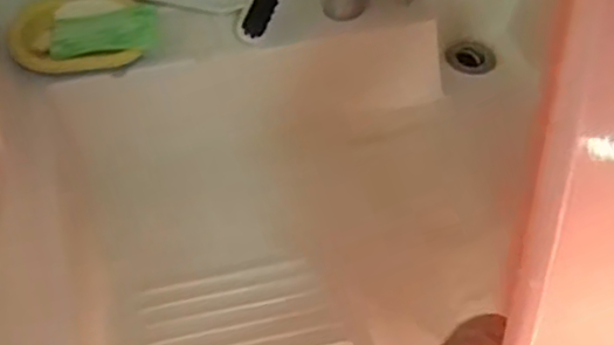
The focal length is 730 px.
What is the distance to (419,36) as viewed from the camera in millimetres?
811

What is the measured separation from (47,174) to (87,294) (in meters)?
0.117

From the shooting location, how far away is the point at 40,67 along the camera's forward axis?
0.703m

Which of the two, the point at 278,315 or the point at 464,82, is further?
the point at 464,82

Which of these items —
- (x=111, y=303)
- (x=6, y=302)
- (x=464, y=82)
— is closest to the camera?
(x=6, y=302)

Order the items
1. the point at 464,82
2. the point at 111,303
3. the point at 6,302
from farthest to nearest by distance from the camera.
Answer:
the point at 464,82, the point at 111,303, the point at 6,302

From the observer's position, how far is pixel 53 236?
2.038 feet

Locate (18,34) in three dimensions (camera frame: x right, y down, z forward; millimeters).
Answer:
(-277, -131, 707)

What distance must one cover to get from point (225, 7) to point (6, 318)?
39.4cm

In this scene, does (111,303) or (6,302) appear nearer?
(6,302)

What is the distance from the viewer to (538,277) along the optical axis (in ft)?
1.119

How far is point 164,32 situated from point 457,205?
13.69 inches

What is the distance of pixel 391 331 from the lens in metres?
0.644

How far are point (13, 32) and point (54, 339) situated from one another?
1.015 feet

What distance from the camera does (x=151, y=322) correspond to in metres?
0.622

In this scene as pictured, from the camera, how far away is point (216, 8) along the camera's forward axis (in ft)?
2.564

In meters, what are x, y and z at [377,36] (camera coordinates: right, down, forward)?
(0.073, -0.142, 0.788)

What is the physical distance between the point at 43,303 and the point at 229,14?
1.171ft

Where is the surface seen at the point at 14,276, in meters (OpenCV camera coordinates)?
(-0.234, 0.083, 0.576)

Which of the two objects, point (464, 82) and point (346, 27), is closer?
point (346, 27)

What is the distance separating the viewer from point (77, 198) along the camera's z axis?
658mm

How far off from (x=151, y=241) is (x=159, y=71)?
177 mm

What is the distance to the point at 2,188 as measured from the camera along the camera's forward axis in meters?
0.608
